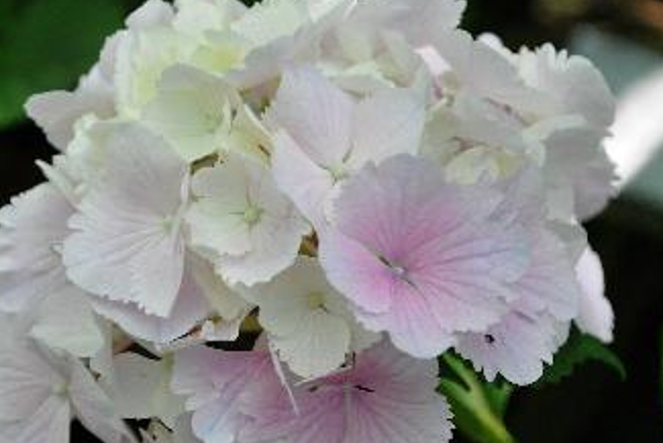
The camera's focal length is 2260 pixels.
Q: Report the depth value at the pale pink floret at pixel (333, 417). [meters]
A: Around 0.416 m.
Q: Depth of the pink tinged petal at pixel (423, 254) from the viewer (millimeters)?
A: The depth is 408 mm.
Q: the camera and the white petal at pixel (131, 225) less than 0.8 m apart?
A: Yes.
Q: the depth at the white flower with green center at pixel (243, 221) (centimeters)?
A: It's roughly 41.1 cm from the lens.
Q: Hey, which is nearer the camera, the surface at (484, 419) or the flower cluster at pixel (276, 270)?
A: It's the flower cluster at pixel (276, 270).
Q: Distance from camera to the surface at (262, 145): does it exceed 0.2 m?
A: Yes.
